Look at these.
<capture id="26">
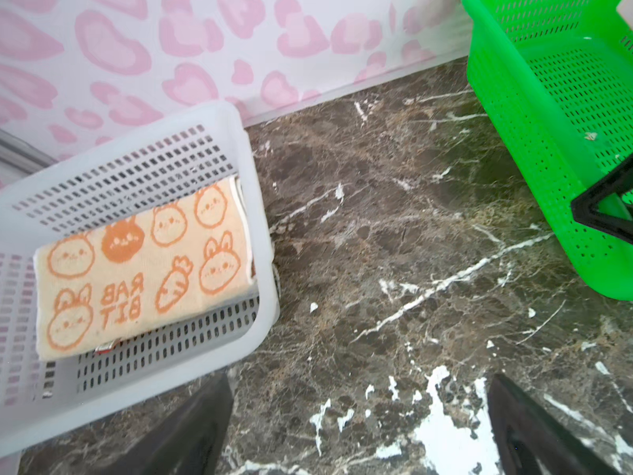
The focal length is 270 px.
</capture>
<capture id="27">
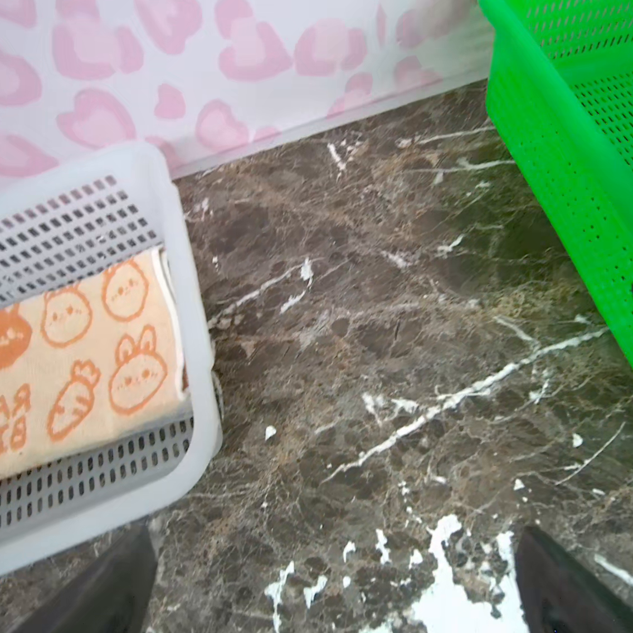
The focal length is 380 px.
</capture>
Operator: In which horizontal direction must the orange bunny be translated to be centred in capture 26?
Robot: right
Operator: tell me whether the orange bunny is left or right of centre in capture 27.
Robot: left
